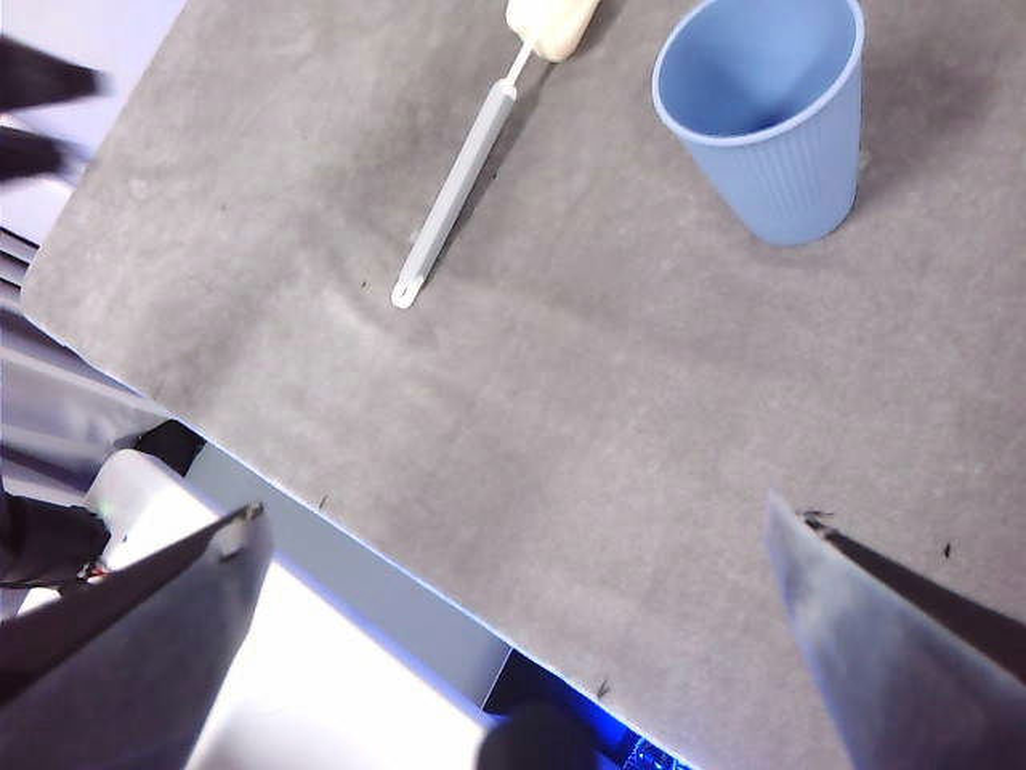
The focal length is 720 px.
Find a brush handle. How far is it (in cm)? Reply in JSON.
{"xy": [492, 113], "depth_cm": 48.4}
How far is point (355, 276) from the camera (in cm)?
51.9
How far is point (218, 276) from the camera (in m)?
0.595
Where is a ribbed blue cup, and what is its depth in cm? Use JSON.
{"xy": [757, 79], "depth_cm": 34.8}
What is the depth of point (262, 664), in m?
0.438
